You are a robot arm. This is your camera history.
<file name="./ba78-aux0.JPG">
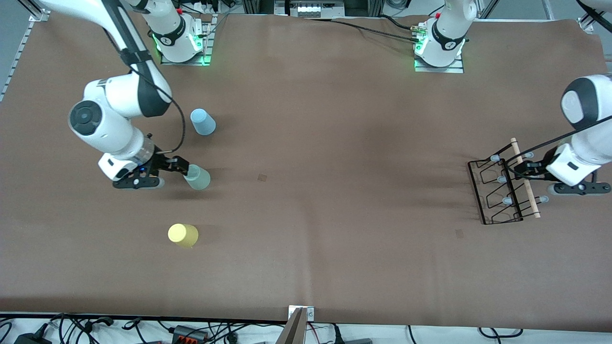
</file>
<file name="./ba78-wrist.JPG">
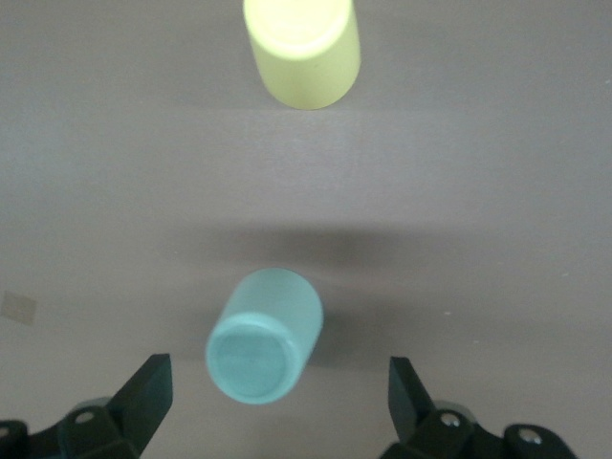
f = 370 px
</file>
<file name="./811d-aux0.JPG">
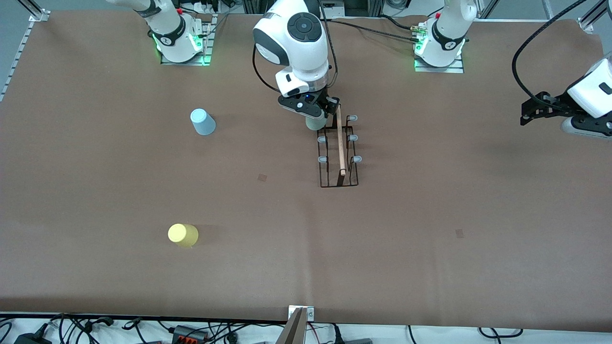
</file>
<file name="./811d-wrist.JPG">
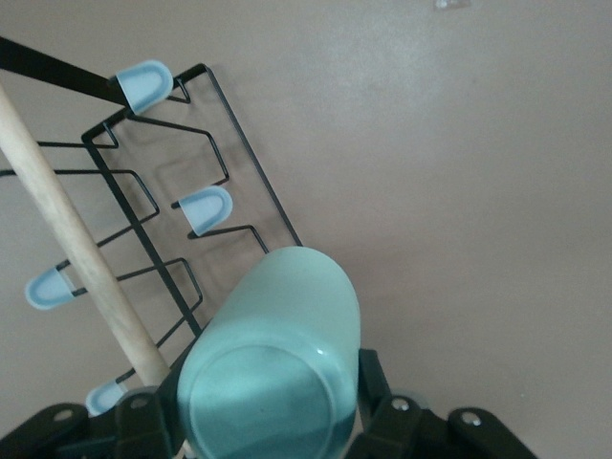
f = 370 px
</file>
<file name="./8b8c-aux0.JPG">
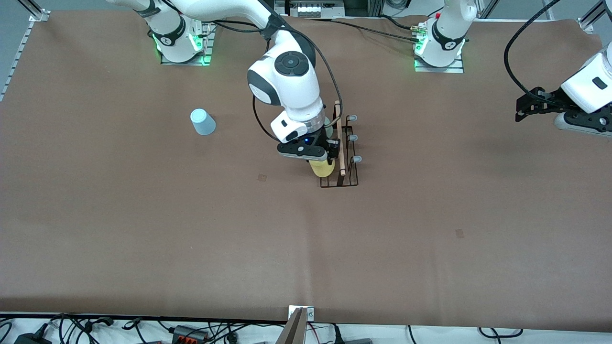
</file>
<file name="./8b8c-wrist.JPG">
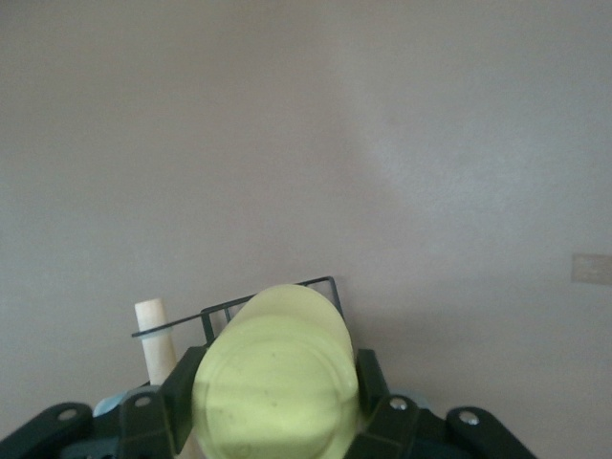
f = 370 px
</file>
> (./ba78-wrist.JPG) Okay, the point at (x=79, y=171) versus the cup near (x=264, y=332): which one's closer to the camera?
the cup near (x=264, y=332)
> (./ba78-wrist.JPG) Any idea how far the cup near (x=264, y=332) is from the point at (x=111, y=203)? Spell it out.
eighteen centimetres
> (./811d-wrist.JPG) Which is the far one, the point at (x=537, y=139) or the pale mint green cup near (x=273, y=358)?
the point at (x=537, y=139)
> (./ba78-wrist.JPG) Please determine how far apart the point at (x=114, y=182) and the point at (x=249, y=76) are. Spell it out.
thirteen centimetres
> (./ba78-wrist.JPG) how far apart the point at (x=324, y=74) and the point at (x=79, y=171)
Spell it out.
twenty-one centimetres
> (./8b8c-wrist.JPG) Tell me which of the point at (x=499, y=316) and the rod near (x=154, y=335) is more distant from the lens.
the point at (x=499, y=316)
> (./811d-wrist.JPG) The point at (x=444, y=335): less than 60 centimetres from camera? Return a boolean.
true
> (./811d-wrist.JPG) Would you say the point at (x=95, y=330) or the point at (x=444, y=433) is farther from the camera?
the point at (x=95, y=330)
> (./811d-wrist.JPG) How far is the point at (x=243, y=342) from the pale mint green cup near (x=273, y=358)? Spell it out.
one centimetre
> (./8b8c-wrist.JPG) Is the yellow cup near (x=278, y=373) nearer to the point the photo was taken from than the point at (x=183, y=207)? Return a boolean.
true
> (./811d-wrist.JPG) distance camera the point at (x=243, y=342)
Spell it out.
eleven centimetres
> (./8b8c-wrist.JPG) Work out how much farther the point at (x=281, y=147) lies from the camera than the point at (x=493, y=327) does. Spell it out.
five centimetres
